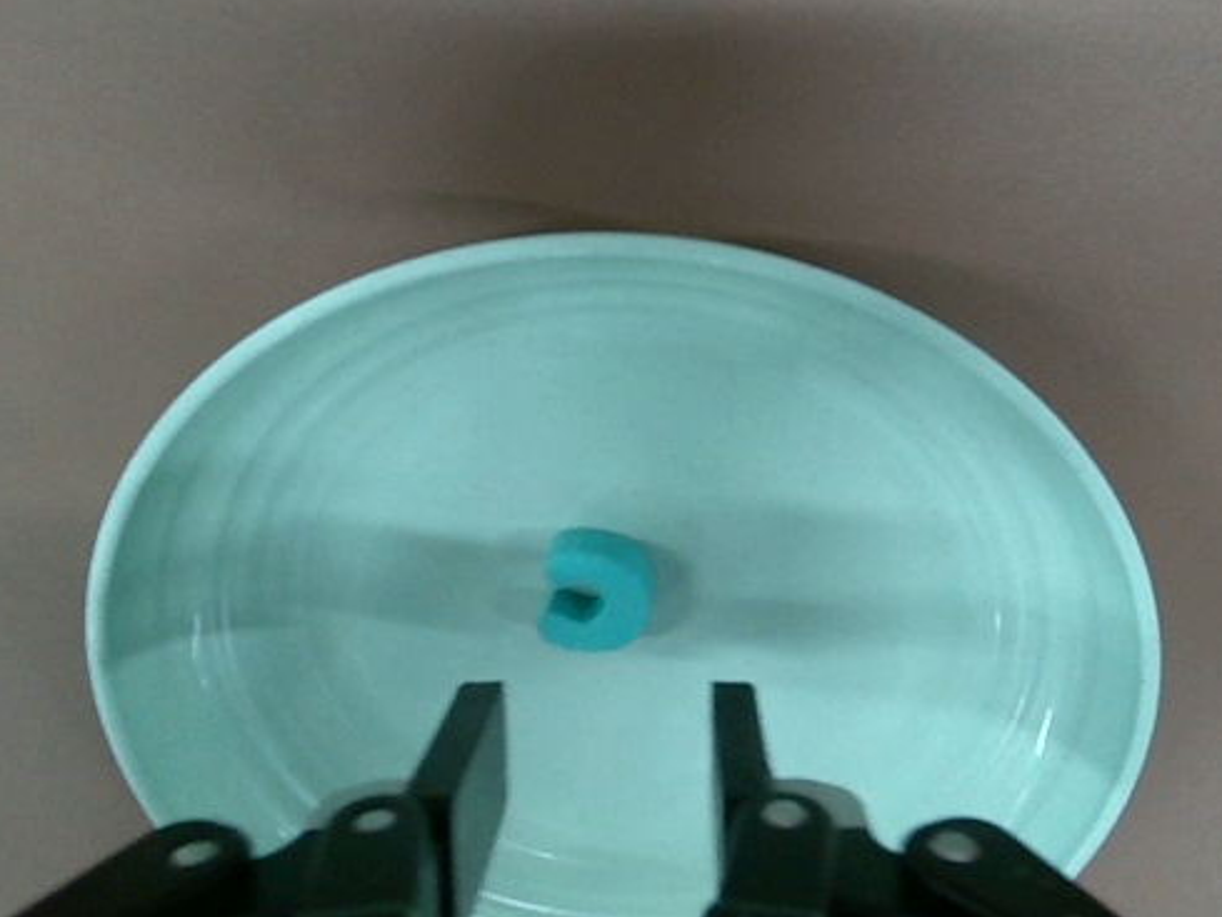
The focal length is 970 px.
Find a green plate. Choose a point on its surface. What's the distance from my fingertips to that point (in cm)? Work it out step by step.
Where the fingertips would meet: at (604, 736), depth ≈ 16.4 cm
Green plate: at (261, 510), depth ≈ 18.2 cm
Ahead = object depth − fingertip depth = 18.2 − 16.4 = 1.8 cm
Right of the fingertips ≈ -6.6 cm
Down from the fingertips ≈ -3.6 cm
Straight-line distance = √(ahead² + right² + down²) = √(1.8² + (-6.6)² + (-3.6)²) = 7.7 cm
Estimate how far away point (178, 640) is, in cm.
18.6
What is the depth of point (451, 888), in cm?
12.5
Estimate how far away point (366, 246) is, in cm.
16.9
